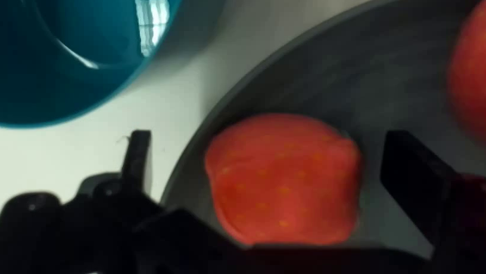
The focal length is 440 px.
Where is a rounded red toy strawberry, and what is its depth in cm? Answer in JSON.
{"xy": [283, 187], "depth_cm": 13.7}
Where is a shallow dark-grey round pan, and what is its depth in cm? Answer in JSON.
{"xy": [352, 91], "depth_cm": 16.9}
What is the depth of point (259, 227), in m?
0.14
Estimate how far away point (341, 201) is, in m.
0.14
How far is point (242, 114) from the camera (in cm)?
16.6
